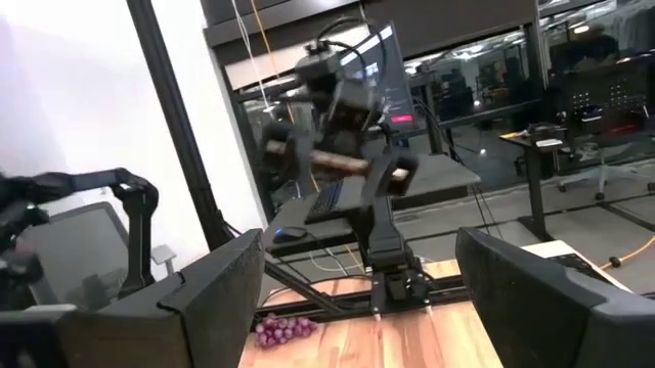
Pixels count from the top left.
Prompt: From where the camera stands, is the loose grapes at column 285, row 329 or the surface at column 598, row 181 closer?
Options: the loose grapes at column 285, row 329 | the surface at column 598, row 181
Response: the loose grapes at column 285, row 329

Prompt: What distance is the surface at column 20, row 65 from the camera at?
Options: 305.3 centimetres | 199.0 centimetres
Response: 199.0 centimetres

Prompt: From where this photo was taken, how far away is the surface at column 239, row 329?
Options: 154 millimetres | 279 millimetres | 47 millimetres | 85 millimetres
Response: 85 millimetres

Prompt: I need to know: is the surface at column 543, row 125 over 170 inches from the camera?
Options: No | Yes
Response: No

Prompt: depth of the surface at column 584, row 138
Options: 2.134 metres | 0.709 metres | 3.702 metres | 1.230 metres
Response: 2.134 metres

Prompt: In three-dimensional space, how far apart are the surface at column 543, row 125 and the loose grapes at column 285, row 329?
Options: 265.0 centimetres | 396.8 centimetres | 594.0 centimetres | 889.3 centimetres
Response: 265.0 centimetres

